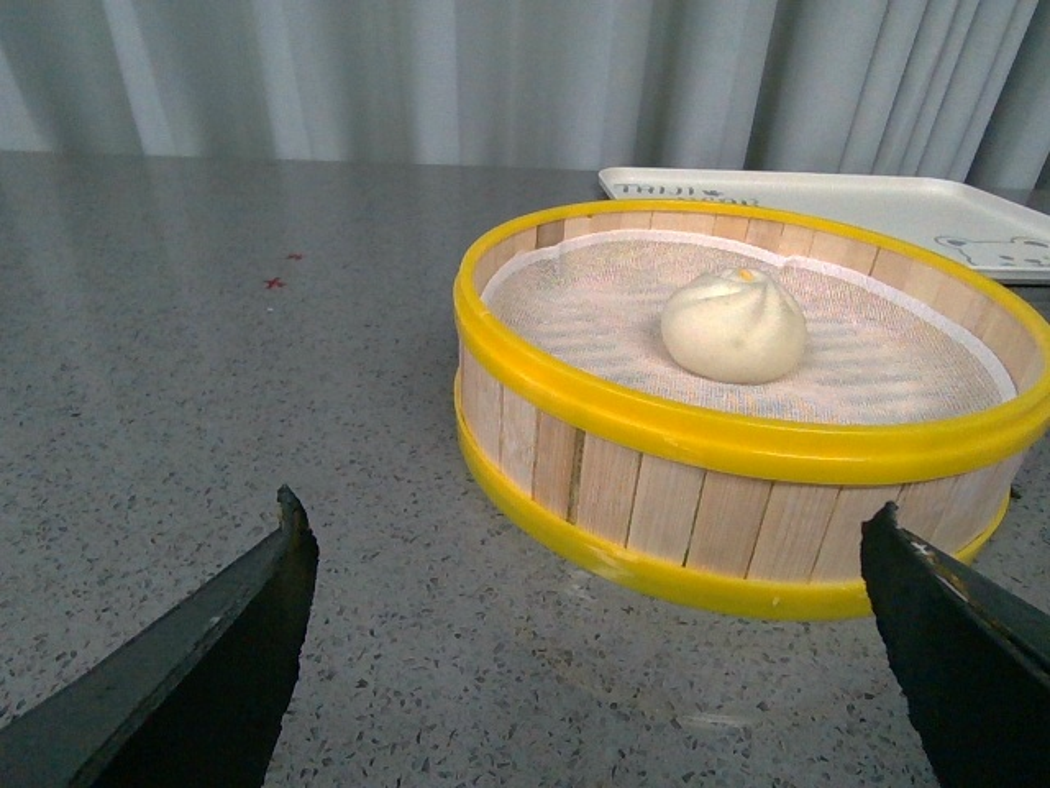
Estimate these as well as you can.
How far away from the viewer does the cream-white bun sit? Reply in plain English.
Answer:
In this image, the depth of the cream-white bun is roughly 25 centimetres.
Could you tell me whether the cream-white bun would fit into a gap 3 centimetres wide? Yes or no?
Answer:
no
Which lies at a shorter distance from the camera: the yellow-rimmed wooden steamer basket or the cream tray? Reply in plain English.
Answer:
Between the yellow-rimmed wooden steamer basket and the cream tray, the one that comes first in depth is the yellow-rimmed wooden steamer basket.
